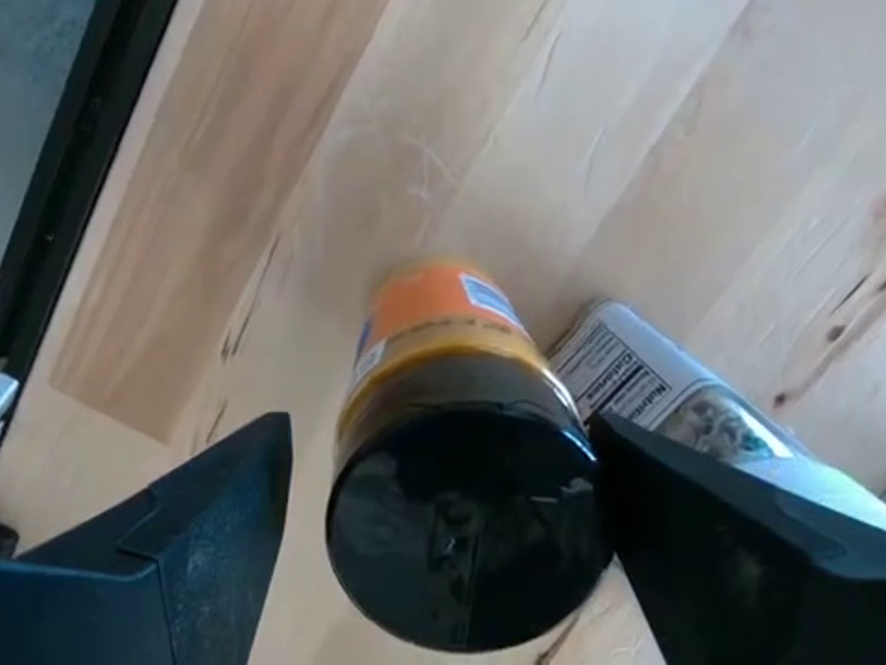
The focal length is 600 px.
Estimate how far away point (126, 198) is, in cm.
18.5
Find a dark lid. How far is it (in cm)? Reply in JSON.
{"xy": [469, 551], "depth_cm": 8.8}
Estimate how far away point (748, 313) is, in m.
0.19
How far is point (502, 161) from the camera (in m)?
0.18
